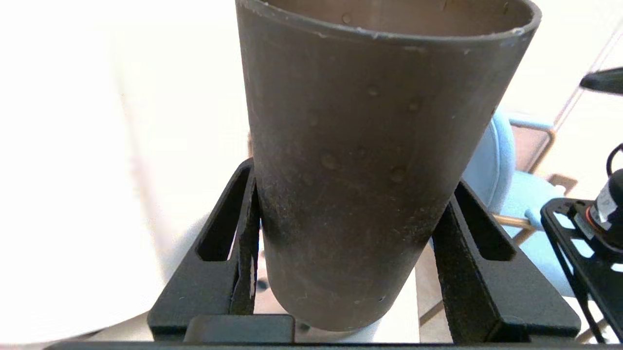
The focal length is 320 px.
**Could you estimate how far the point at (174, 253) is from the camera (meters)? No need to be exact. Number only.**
0.19

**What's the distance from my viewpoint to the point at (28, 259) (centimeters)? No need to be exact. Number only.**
16

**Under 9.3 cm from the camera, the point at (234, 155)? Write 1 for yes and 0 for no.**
0

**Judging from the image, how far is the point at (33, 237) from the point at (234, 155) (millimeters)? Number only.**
115

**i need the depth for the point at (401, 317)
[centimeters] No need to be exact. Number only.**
24

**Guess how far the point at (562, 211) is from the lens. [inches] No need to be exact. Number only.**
21

